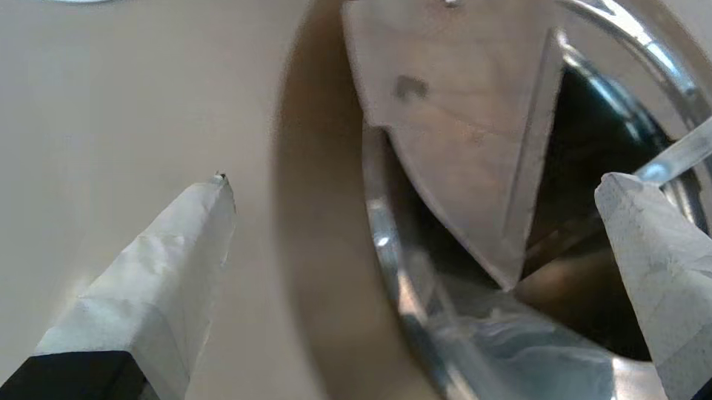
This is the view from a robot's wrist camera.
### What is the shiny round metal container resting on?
A plain, light beige-grey surface.

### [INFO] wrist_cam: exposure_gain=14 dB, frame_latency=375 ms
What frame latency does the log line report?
The log line reports a frame latency of 375 ms.

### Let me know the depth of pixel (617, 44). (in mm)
Approximately 252 mm.

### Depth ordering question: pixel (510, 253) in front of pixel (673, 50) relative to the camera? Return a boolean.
True

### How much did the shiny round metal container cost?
Can't tell from the photo.

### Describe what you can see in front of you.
A shiny, round metal container sits on a plain beige-grey surface, with a flat, pointed greyish piece lying across its opening. Your two gripper fingers, wrapped in whitish material, reach in from the left and right, with the right one over the container. The view is slightly blurry.

